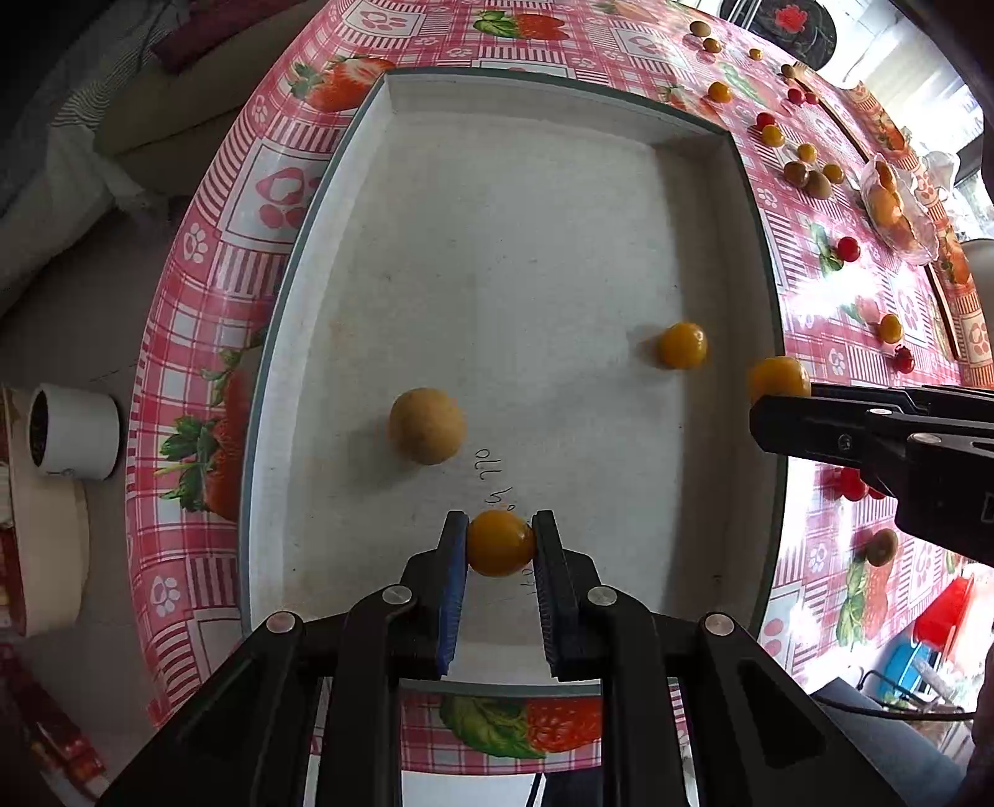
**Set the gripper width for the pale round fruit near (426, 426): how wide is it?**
Approx. 1.1 inches.

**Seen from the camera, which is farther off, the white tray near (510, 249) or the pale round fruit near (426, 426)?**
The white tray.

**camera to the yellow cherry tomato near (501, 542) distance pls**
Approx. 4.4 inches.

